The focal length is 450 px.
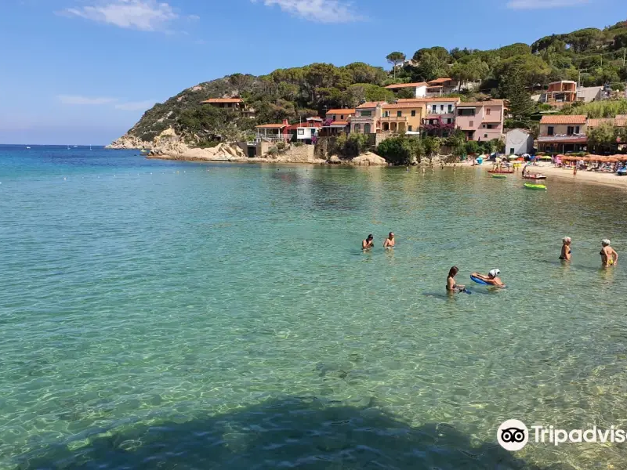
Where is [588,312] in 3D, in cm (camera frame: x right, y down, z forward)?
(801, 225, 1299)

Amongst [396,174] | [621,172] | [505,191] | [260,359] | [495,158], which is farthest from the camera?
[495,158]

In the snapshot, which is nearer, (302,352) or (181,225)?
(302,352)

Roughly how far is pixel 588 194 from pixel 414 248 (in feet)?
93.2

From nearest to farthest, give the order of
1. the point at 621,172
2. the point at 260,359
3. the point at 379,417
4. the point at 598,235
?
the point at 379,417 < the point at 260,359 < the point at 598,235 < the point at 621,172

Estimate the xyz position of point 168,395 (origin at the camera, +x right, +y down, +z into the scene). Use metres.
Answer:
(-2.82, 3.12, 8.77)

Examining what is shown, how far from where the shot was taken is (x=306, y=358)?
10.3 metres

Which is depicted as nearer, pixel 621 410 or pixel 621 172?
pixel 621 410

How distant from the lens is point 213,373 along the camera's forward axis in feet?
31.6

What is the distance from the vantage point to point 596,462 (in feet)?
22.8

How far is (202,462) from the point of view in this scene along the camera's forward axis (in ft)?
23.0

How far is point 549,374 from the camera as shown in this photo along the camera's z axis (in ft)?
31.2

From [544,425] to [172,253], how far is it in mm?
16103

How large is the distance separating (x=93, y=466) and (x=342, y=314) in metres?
7.48

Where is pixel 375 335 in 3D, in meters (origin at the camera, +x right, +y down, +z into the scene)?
(1.60, 2.58, 11.51)

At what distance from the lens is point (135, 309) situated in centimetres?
1307

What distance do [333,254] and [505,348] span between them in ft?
33.9

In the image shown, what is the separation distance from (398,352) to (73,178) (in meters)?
63.6

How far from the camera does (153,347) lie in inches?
421

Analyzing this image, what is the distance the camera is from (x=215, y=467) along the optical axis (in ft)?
22.6

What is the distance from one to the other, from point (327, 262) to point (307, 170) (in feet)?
189

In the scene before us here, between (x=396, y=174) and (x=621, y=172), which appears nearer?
(x=621, y=172)

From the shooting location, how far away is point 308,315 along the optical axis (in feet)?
42.3
